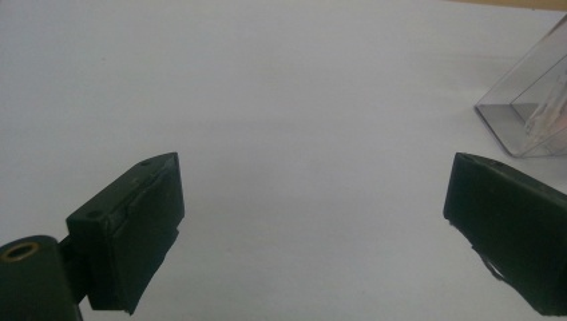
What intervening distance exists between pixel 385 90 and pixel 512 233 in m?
0.19

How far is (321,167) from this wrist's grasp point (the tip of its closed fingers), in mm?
80

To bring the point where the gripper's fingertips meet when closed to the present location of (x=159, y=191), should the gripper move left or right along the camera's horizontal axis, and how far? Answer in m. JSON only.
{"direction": "left", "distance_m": 0.043}

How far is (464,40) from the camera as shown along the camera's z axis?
0.32 meters

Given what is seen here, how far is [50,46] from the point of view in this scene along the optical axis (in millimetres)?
205

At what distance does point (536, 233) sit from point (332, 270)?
0.333ft

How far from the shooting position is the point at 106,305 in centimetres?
6.4

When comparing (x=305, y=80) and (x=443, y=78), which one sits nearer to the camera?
(x=305, y=80)

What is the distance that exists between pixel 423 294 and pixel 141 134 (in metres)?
0.19

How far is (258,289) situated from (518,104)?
25.7 centimetres

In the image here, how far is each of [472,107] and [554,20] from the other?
292 mm

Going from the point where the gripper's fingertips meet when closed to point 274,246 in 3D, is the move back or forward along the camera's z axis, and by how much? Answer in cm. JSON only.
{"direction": "forward", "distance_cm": 4.5}

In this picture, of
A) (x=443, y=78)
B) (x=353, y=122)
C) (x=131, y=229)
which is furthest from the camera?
(x=443, y=78)

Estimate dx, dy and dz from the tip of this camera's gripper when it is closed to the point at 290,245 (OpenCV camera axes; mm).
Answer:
(-6, 44, 46)

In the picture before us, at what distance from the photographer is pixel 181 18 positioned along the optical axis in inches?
9.90

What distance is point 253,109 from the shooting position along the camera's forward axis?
8.18 inches

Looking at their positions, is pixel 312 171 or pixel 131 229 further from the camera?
pixel 312 171

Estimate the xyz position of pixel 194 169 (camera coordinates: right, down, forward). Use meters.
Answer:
(-0.053, 0.005, 0.173)

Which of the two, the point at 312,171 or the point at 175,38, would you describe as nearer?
the point at 312,171

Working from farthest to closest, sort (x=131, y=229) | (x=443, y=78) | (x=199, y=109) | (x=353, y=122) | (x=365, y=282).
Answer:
(x=443, y=78) → (x=353, y=122) → (x=199, y=109) → (x=365, y=282) → (x=131, y=229)

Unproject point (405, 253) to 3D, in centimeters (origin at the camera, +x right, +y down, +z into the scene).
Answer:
(7.1, 5.4, 16.8)

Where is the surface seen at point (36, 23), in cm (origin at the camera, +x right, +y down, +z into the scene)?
(-18.4, -10.2, 21.5)

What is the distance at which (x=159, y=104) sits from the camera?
0.19m

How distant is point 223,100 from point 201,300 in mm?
129

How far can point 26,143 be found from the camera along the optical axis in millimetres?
162

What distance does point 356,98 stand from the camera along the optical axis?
0.23 meters

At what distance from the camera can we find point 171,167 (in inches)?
3.35
